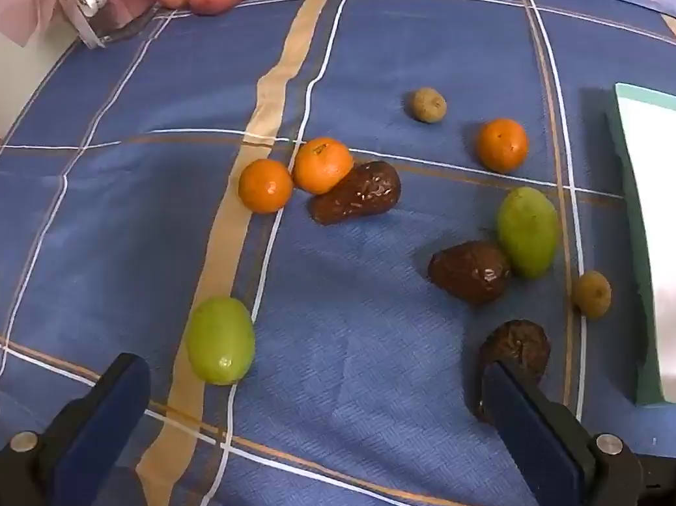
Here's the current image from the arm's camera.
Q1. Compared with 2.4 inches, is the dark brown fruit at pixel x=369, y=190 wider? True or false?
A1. false

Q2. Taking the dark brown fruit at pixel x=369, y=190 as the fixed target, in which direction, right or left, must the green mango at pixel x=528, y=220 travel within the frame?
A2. left

